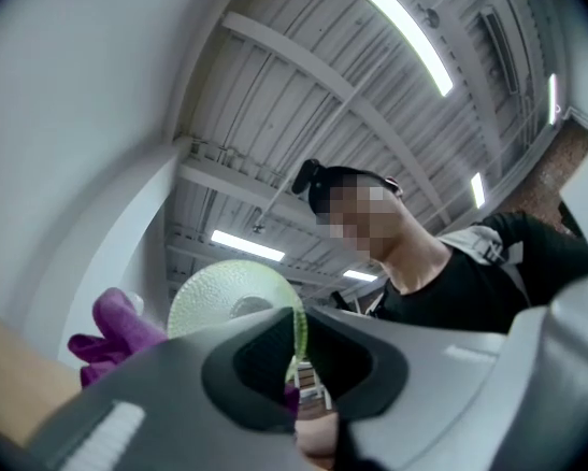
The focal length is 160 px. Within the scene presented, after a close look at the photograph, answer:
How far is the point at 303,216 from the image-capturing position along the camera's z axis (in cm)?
221.4

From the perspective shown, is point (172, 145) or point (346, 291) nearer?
point (172, 145)

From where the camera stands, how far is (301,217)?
2231 mm

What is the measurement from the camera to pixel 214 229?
8.765ft

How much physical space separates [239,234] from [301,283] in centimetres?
209.5

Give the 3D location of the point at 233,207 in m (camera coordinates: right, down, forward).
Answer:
(-0.914, -0.431, 2.350)

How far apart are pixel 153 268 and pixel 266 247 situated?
188.6cm

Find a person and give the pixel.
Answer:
[442, 268]

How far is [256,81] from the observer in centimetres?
117.7

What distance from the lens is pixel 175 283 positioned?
3.279 m

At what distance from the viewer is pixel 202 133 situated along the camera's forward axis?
58.86 inches

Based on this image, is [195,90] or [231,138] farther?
[231,138]

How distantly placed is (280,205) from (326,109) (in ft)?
4.095

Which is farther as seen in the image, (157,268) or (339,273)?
(339,273)

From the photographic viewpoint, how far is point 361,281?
4418 mm

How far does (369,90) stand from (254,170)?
1.639 metres

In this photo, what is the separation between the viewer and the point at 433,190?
2.090m

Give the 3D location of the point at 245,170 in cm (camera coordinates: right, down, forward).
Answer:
(-61.5, -83.0, 192.7)
